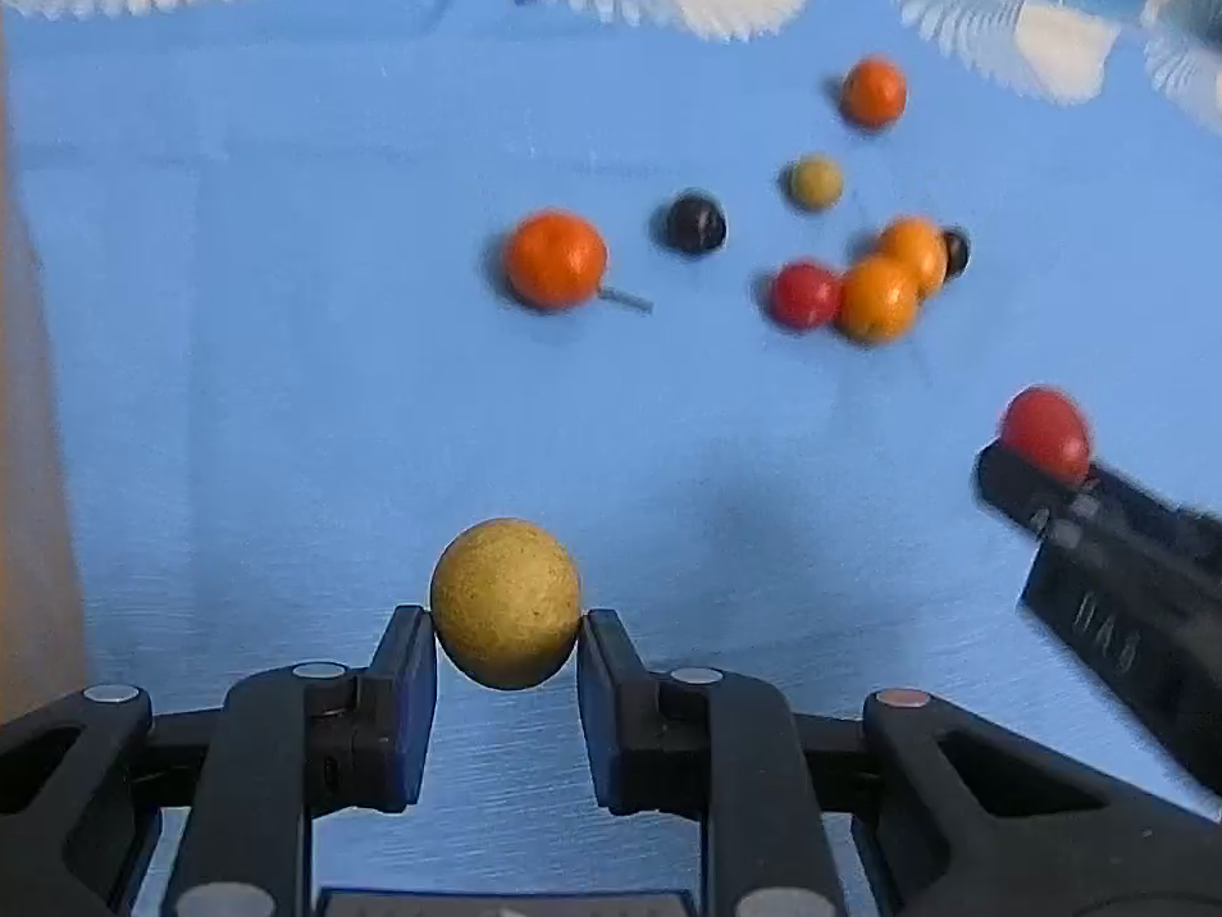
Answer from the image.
### How wide is the yellow-green fruit at (505, 587), for grasping purposes (m)? Tell me briefly.
0.022 m, roughly.

### Compute the depth of the yellow-green fruit at (505, 587) in camera coordinates. Measure in m. Tell me briefly.
It's about 0.135 m away.

